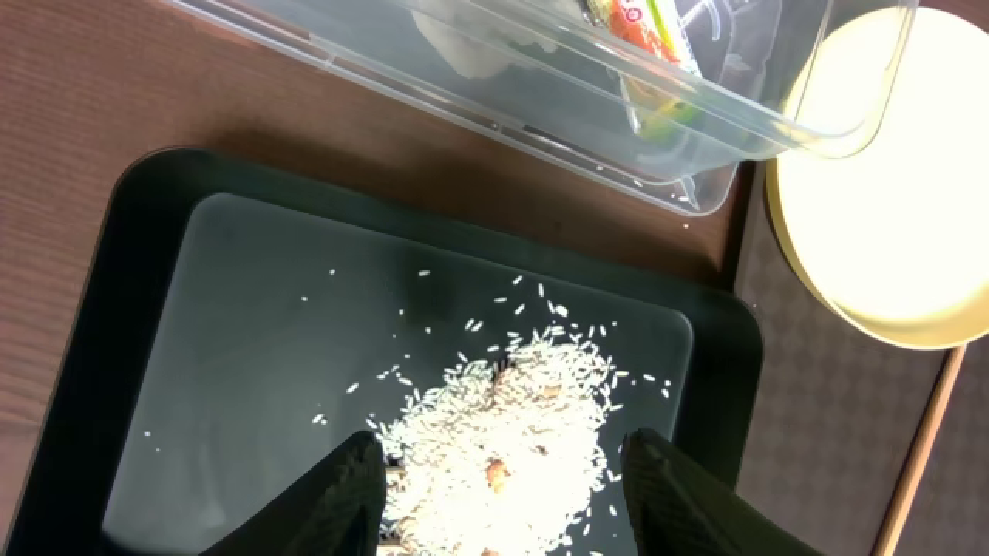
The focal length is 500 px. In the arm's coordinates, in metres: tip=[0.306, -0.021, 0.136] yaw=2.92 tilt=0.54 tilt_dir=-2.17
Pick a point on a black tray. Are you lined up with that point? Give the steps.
Black tray: at (210, 357)
Where the gripper would land: (429, 362)
Gap right in the image ≈ -0.094 m
Gap up in the image ≈ 0.004 m
Image right, in the arm's axes = (cos(yaw), sin(yaw)) = (cos(2.92), sin(2.92)) = (-0.976, 0.220)
Image up, in the arm's axes = (-sin(yaw), cos(yaw)) = (-0.220, -0.976)
Move = gap right × image right + gap up × image up = -0.094 × (-0.976, 0.220) + 0.004 × (-0.220, -0.976) = (0.091, -0.025) m
Goal = tip + move = (0.306, -0.021) + (0.091, -0.025) = (0.397, -0.046) m
Distance to move = √(0.091² + (-0.025)²) = 0.094 m
Lined up (within 0.02 m)? 0.094 ≥ 0.02, so no
